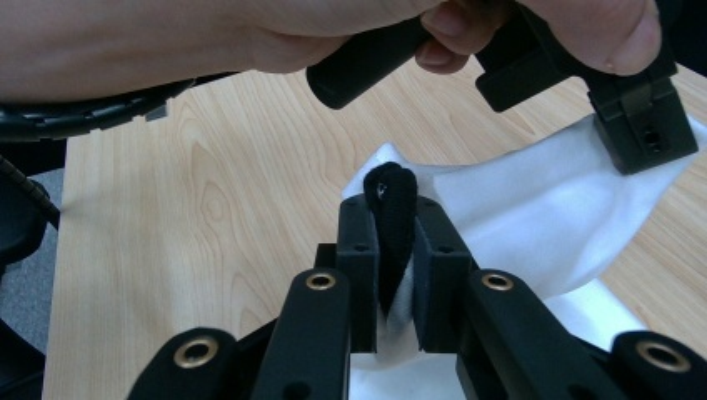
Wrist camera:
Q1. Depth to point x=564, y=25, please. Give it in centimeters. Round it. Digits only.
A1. 9

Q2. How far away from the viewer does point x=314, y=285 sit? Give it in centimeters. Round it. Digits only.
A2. 7

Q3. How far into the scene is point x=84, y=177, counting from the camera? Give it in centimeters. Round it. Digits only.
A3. 33

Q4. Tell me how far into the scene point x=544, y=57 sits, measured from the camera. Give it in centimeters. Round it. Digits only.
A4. 12

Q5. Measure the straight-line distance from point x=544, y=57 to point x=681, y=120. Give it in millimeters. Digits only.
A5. 56

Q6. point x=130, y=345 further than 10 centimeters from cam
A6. Yes.

